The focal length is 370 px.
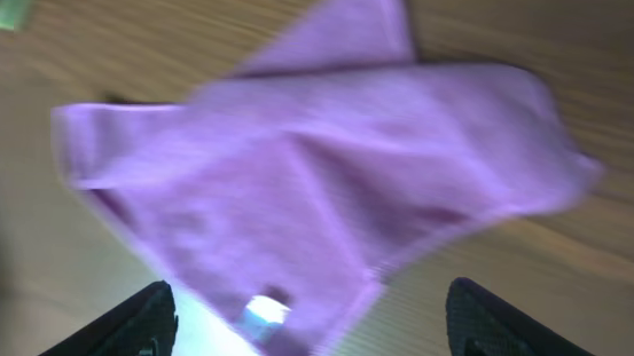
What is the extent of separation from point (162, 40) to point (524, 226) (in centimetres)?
28.5

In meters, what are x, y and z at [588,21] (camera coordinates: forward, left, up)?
(0.221, -0.160, 0.092)

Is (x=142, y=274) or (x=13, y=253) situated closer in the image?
(x=142, y=274)

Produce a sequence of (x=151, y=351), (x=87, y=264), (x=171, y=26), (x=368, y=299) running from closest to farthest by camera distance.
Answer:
(x=151, y=351)
(x=368, y=299)
(x=171, y=26)
(x=87, y=264)

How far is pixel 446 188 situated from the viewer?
0.242 metres

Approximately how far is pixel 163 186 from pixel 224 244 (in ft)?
0.218

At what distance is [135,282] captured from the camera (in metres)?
0.293

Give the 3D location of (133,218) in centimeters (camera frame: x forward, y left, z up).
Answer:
(29.1, 14.6, -3.2)

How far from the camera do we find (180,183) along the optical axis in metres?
0.281

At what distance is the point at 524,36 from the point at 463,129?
66 mm

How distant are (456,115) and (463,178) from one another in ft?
0.132

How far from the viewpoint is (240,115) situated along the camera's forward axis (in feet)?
0.880

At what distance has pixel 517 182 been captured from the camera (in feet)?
0.765

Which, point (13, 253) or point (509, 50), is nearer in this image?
point (509, 50)

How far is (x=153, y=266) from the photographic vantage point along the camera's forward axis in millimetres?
289

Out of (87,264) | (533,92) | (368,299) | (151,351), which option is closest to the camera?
(151,351)

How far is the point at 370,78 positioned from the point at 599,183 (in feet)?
0.494

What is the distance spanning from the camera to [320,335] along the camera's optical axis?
262 millimetres

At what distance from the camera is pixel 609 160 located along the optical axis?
0.223 meters

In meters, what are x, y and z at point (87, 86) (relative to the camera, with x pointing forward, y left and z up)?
(0.294, 0.187, 0.075)

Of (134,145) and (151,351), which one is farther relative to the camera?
(134,145)

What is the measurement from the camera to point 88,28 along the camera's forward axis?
291 mm

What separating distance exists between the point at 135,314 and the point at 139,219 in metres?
0.239
